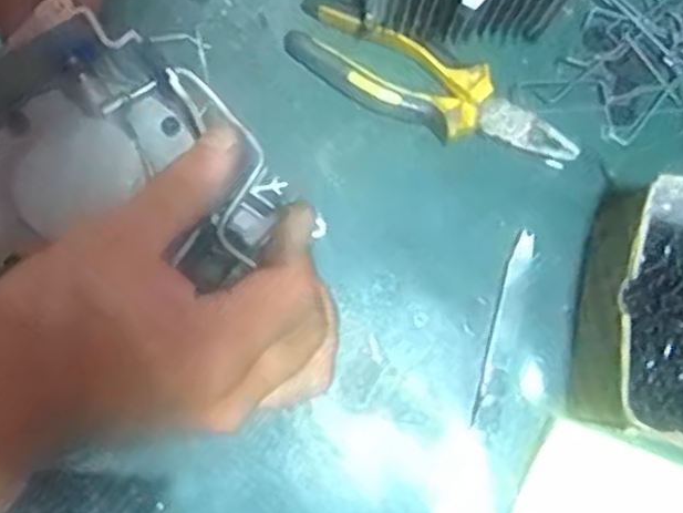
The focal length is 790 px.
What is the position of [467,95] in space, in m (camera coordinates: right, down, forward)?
(0.082, -0.104, 0.508)

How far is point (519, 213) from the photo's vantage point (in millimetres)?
516

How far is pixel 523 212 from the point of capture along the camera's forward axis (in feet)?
1.694

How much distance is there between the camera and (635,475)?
492 mm

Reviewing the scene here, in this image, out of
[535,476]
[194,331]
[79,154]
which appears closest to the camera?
[194,331]

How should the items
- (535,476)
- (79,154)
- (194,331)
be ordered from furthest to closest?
(535,476), (79,154), (194,331)

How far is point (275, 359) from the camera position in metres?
0.289

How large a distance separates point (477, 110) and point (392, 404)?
197 mm

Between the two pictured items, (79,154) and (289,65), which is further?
(289,65)

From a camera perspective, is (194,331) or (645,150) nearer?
(194,331)

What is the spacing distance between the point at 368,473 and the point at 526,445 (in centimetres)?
10.0

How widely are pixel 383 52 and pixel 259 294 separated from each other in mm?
303

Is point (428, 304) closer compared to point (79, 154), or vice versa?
point (79, 154)

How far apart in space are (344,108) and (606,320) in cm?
21.7

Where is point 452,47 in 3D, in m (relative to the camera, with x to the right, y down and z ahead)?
(0.075, -0.141, 0.526)

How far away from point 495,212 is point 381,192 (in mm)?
76

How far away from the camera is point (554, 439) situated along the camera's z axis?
487 mm

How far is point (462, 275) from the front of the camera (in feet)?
1.676

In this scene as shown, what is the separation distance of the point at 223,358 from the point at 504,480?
0.286 metres

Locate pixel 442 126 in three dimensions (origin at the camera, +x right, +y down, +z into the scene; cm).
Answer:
(6.5, -8.4, 50.7)

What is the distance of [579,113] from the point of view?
0.526m

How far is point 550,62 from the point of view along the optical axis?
53.2cm

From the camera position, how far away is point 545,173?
1.715 ft
